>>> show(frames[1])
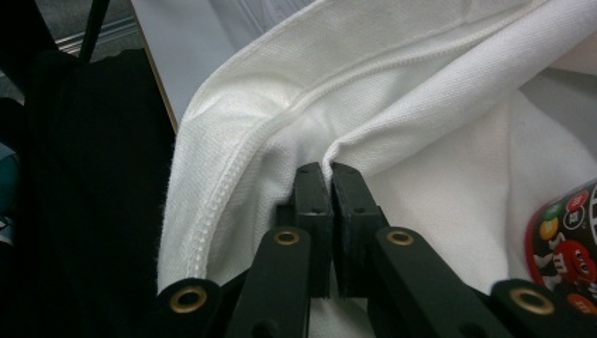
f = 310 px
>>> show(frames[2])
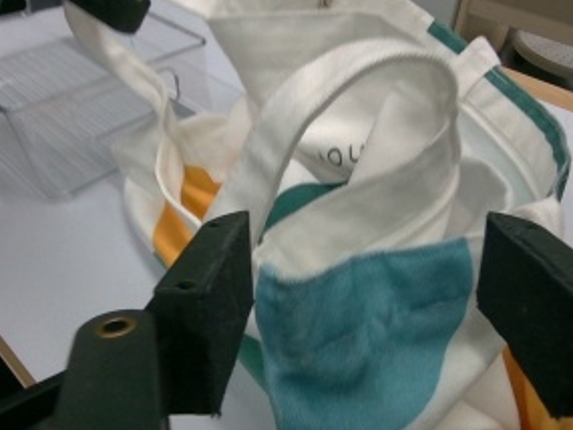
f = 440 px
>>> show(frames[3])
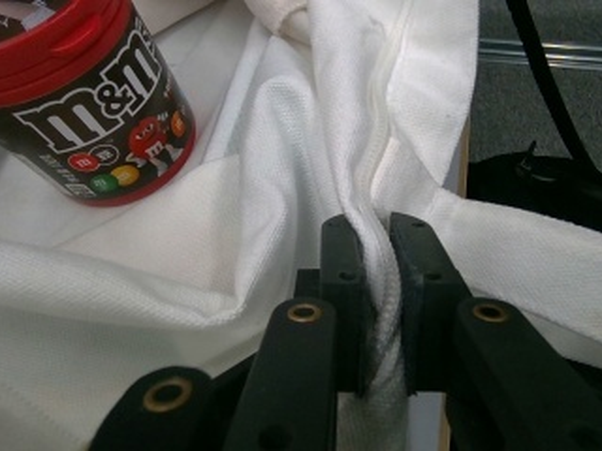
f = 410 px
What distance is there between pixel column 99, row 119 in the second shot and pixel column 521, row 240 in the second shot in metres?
about 0.31m
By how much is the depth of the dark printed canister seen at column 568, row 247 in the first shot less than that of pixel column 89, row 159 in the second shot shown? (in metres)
0.22m
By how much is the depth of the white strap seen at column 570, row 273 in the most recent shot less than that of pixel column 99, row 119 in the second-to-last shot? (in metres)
0.21m
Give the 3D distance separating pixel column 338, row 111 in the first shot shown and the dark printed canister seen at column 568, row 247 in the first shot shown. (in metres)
about 0.10m
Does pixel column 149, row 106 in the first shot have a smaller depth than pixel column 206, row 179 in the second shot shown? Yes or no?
yes
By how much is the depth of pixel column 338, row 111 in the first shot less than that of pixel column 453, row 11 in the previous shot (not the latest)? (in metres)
1.29m
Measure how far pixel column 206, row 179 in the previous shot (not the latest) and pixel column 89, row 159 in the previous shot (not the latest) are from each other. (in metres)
about 0.09m
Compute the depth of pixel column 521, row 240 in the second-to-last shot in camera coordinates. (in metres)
about 0.08m
